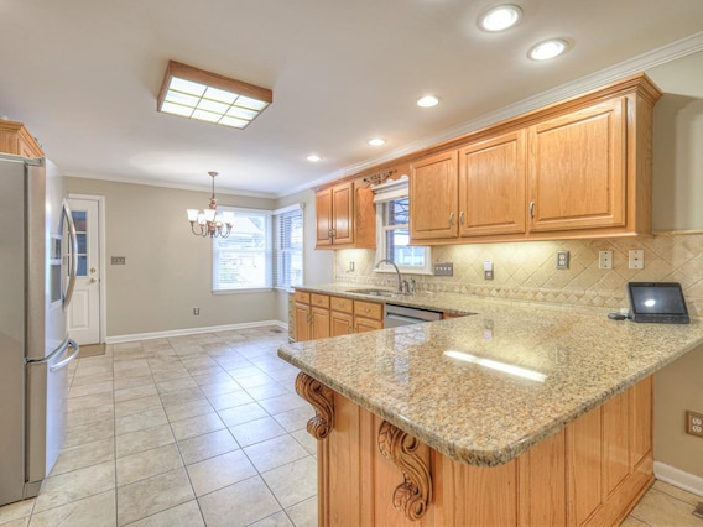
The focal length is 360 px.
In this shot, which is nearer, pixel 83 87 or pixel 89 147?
pixel 83 87

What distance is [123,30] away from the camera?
1.85 m

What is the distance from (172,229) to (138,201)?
1.97ft

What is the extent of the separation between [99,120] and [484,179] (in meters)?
3.18

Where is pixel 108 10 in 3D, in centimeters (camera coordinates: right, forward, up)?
(-115, 171, 120)

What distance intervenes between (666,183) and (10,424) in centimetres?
373

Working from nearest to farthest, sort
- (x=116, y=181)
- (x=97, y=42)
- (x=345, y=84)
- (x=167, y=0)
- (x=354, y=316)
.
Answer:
(x=167, y=0), (x=97, y=42), (x=345, y=84), (x=354, y=316), (x=116, y=181)

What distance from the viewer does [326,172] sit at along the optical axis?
483 cm

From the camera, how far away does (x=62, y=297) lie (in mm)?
2227

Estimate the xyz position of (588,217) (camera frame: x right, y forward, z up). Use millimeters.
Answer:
(1351, 2016, 264)

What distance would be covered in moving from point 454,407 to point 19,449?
231cm

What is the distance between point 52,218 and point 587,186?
3039mm

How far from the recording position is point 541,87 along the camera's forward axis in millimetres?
2404

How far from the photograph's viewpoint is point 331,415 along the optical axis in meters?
1.27

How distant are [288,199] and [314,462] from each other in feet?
14.9

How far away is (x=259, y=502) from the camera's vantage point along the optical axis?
73.0 inches

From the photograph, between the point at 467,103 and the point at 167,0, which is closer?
the point at 167,0

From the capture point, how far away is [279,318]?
6.41 meters

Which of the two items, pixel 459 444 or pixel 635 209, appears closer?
pixel 459 444

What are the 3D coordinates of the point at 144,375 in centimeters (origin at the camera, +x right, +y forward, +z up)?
(-219, 381, -119)

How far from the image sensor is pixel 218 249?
596 cm

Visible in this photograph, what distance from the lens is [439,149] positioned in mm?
2920

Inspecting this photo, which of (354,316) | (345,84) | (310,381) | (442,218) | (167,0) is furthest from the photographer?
(354,316)
